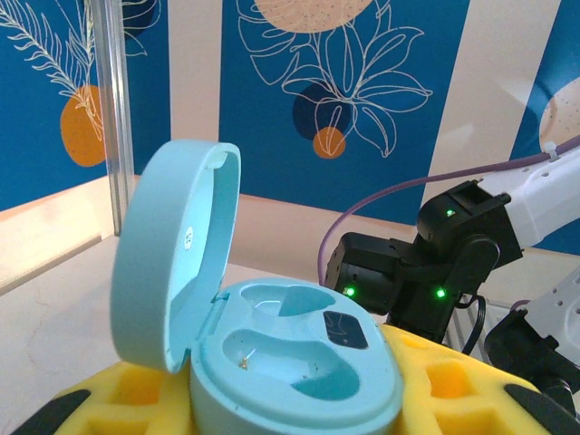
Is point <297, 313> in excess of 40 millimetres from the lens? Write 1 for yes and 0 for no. 1
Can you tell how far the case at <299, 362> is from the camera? 68 millimetres
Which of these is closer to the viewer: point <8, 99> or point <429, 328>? Point <429, 328>
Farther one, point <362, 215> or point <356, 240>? Point <362, 215>
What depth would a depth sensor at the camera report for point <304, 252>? 772 millimetres
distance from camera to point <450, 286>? 306 millimetres
